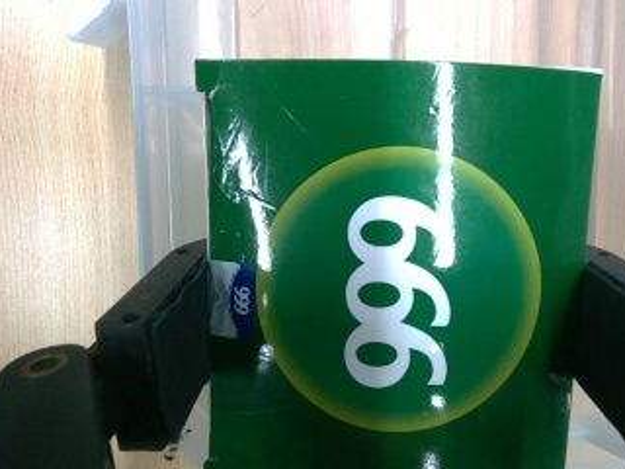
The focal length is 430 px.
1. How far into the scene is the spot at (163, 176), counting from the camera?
Roughly 204 millimeters
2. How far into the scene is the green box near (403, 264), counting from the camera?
Roughly 74 millimeters
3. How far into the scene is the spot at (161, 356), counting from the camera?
Roughly 67 millimeters
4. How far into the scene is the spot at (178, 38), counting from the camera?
Roughly 198 millimeters
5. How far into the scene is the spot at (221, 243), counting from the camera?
Roughly 80 millimeters
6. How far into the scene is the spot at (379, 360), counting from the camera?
Roughly 78 millimeters
